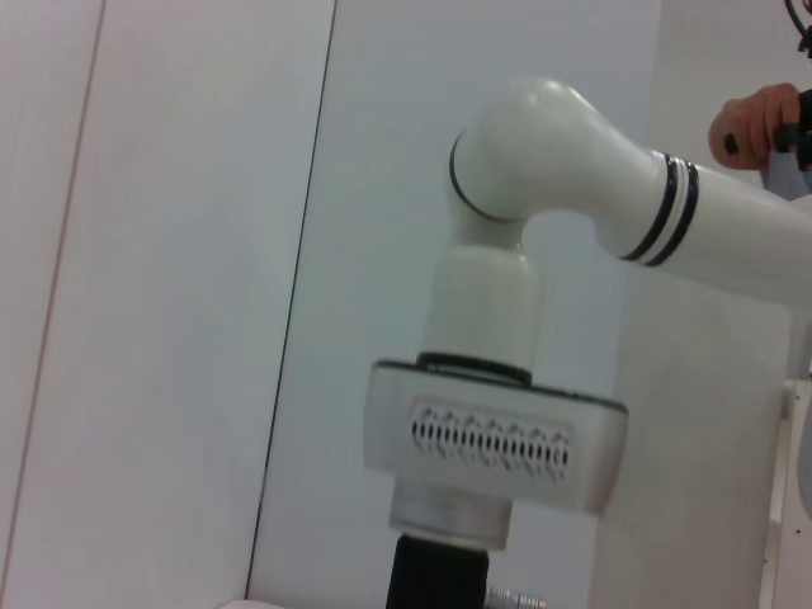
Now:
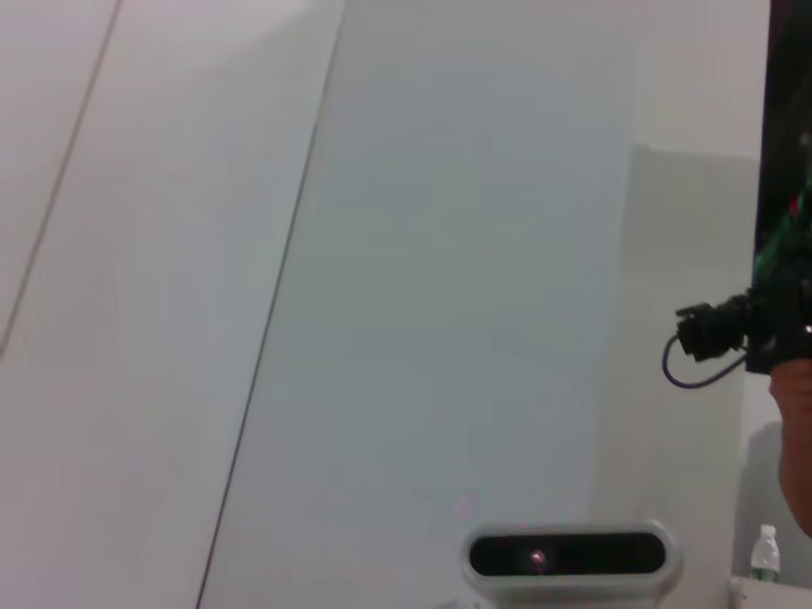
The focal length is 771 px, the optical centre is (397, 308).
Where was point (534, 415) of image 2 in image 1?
[569, 229]
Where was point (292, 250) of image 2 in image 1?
[328, 87]
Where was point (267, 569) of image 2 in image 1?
[332, 380]
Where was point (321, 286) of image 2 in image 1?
[359, 120]
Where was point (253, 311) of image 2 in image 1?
[296, 149]
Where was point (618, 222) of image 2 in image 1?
[652, 28]
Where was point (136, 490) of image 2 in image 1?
[208, 312]
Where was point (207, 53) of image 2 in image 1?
out of view
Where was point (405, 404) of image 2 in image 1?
[446, 227]
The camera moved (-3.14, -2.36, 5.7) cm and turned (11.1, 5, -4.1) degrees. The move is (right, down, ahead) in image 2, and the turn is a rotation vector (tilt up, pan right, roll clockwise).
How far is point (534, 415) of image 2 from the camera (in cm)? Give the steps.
Same point in image 1: (569, 229)
Lens distortion: small
Corrected for the turn = (569, 229) rotated by (-11.1, -5, 4.1) degrees = (499, 389)
Shift in x = 499 − 534 = -35 px
Pixels from centre = 499 − 397 = 102 px
Depth = (focal length × move right − pixels from centre × move ahead) / shift = (771 × (-3.14) − 102 × 5.7) / (-35) = (-2420.94 − 581.4) / (-35) = -3002.34 / (-35) = 85.8 cm
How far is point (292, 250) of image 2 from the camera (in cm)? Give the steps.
Same point in image 1: (328, 87)
Lens distortion: small
Corrected for the turn = (328, 87) rotated by (-11.1, -5, 4.1) degrees = (273, 234)
Shift in x = 273 − 292 = -19 px
Pixels from centre = 273 − 397 = -124 px
Depth = (focal length × move right − pixels from centre × move ahead) / shift = (771 × (-3.14) − (-124) × 5.7) / (-19) = (-2420.94 − (-706.8)) / (-19) = -1714.14 / (-19) = 90.2 cm
